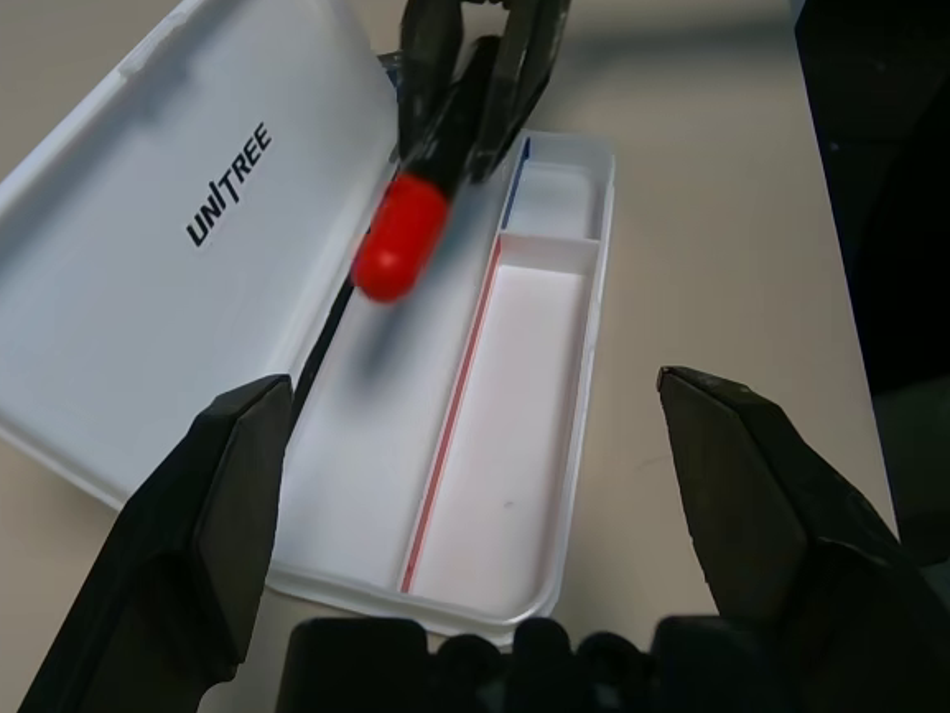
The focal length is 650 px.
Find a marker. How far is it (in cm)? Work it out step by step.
Pixel: (402, 237)
Endpoints: (409, 156), (461, 181)
Size in pixels = √((461 - 409)² + (181 - 156)²) = 58 px
Actual size ≈ 1.8 cm
Depth = focal length × actual size / size in pixels = 650 × 1.8 / 58 = 20.2 cm
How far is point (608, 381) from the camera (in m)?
0.21
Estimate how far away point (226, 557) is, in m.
0.09
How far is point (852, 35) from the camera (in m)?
1.52
